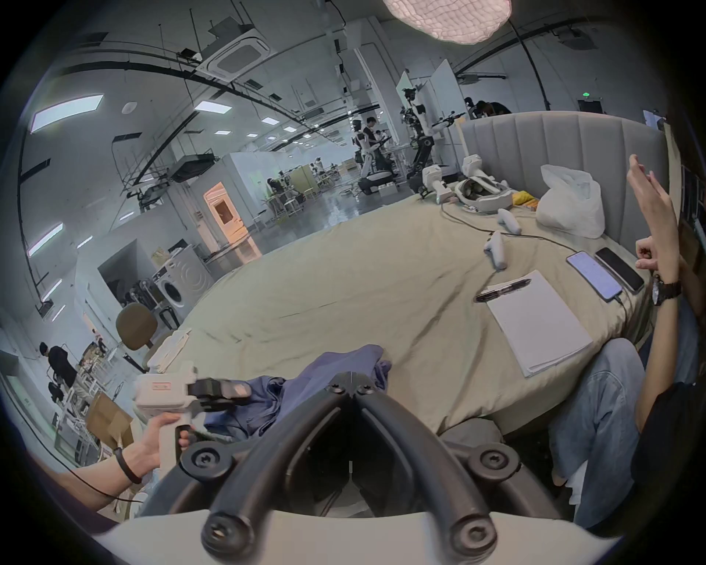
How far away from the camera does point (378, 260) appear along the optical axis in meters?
0.656

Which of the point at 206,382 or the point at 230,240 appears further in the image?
the point at 230,240

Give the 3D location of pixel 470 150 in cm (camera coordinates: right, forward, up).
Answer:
(65.7, 90.2, 74.2)

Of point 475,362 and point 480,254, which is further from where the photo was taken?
point 480,254

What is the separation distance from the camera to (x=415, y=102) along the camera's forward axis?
1904 mm

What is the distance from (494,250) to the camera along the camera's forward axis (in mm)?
436

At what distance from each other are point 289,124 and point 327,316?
807.2cm

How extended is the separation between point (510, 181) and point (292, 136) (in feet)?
25.552

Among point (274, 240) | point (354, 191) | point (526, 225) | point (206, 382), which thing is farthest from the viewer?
point (354, 191)

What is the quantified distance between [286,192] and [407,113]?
5.077 metres

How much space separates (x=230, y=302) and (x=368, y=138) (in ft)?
12.410

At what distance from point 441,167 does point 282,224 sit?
4.148 metres

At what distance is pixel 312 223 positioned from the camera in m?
3.917

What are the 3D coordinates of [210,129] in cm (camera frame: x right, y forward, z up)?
(-508.4, 494.9, 547.2)

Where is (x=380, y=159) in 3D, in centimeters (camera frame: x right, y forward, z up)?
(56.1, 380.9, 255.5)

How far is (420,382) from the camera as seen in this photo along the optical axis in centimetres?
29.4

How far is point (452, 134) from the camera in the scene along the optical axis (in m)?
2.514

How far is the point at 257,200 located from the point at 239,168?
1298 millimetres

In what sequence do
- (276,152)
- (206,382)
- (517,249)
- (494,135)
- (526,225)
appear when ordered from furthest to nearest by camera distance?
1. (276,152)
2. (494,135)
3. (526,225)
4. (517,249)
5. (206,382)

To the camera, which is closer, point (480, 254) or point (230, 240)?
point (480, 254)

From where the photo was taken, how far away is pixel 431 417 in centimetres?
24.0

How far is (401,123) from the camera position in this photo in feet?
14.659

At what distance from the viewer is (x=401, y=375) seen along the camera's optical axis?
1.037ft
